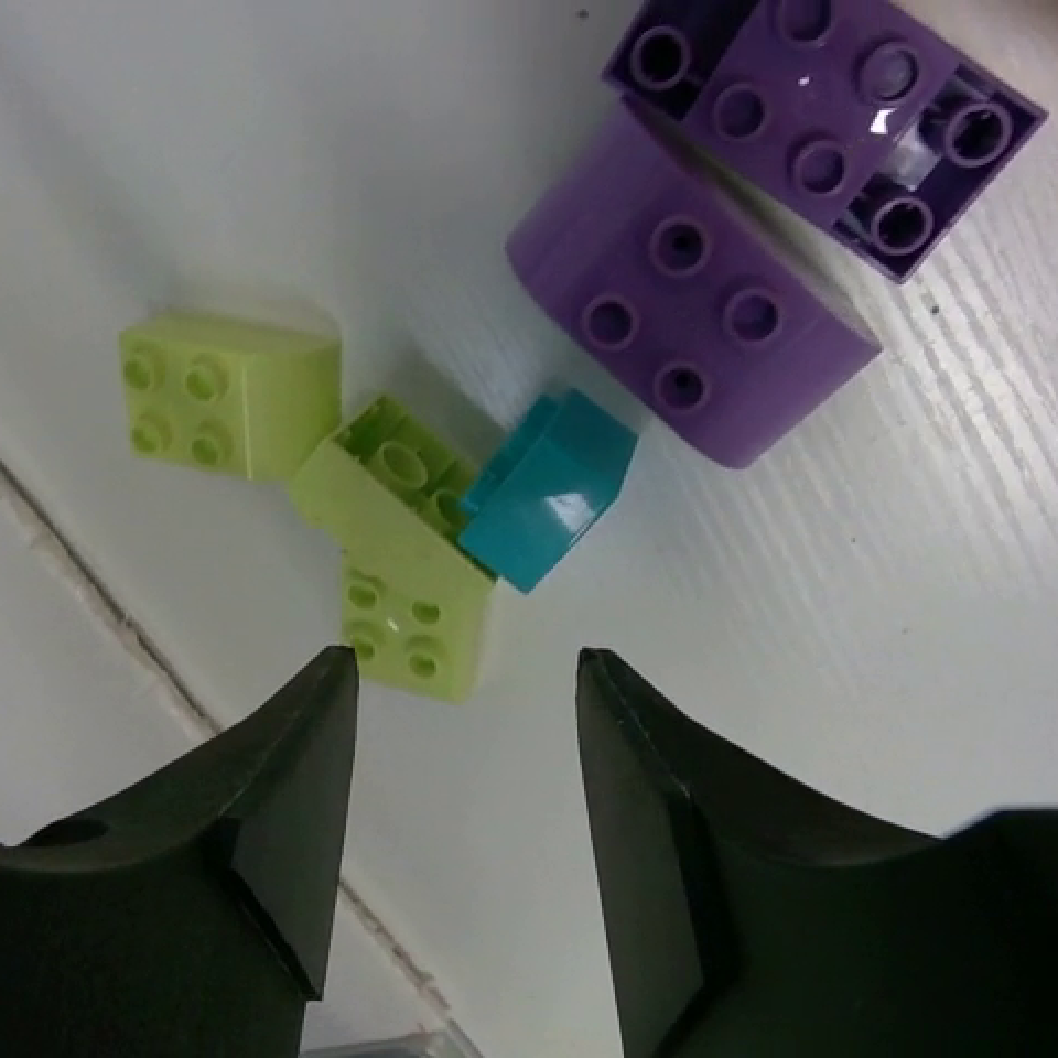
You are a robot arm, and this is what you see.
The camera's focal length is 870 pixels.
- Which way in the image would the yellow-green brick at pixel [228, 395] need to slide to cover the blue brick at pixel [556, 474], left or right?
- Right.
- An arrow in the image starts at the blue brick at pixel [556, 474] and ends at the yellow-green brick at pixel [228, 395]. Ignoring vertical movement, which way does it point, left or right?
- Left.
